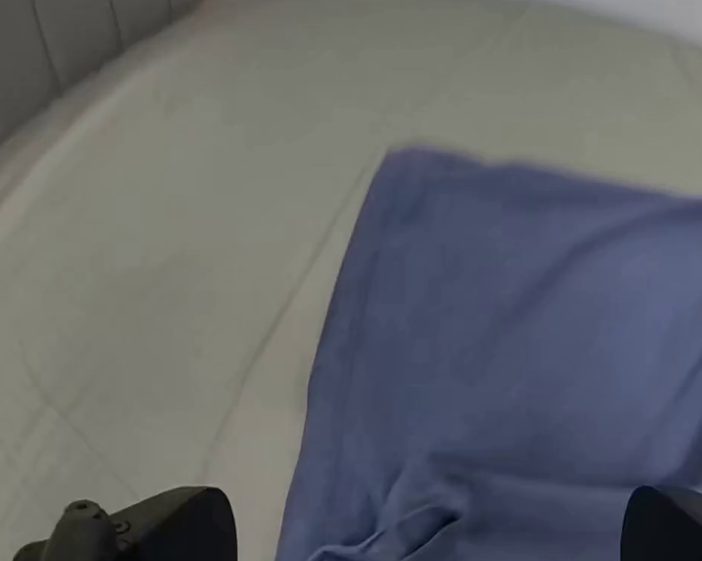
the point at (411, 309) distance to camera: 23.1 centimeters
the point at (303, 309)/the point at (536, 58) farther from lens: The point at (536, 58)
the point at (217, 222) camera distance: 28.9 centimeters
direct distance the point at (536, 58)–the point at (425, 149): 27.7 centimeters
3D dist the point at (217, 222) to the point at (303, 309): 10.1 centimeters
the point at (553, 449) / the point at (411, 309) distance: 10.5 centimeters
